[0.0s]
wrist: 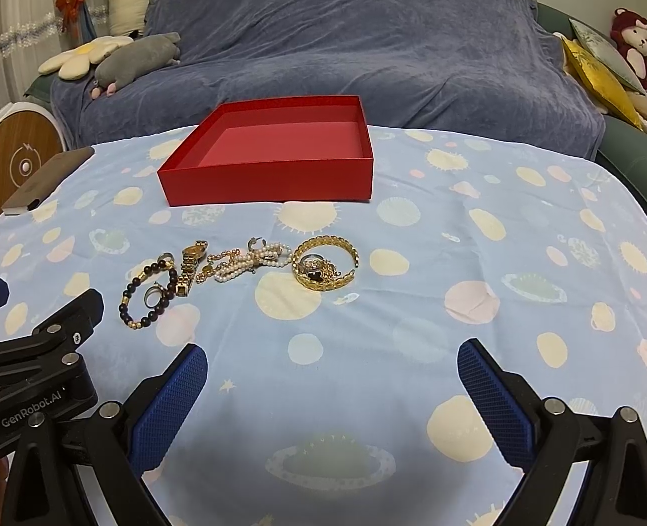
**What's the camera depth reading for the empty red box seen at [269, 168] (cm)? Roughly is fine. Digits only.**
30

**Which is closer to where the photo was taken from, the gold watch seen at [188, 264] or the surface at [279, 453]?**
surface at [279, 453]

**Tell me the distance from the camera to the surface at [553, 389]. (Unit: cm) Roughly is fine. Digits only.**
17

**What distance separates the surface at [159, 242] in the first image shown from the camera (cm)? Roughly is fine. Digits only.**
29

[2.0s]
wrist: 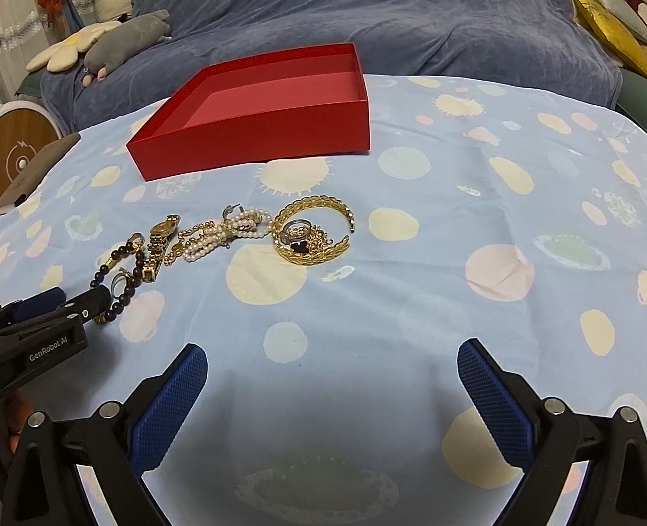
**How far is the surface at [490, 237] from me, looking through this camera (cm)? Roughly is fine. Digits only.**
19

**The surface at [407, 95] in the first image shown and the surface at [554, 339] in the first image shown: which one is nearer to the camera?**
surface at [554, 339] in the first image shown

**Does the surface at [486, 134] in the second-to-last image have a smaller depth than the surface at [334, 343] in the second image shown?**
No.

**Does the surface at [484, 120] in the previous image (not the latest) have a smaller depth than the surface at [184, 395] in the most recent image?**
No.

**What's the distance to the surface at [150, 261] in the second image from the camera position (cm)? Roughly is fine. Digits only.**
21

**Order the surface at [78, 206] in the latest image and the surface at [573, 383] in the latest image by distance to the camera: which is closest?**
surface at [573, 383] in the latest image

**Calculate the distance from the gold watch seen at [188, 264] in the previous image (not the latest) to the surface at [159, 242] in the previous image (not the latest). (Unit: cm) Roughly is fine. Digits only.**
6

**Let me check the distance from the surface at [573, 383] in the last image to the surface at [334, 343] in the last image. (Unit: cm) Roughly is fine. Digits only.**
14

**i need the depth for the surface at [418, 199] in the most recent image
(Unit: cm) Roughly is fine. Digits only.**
22

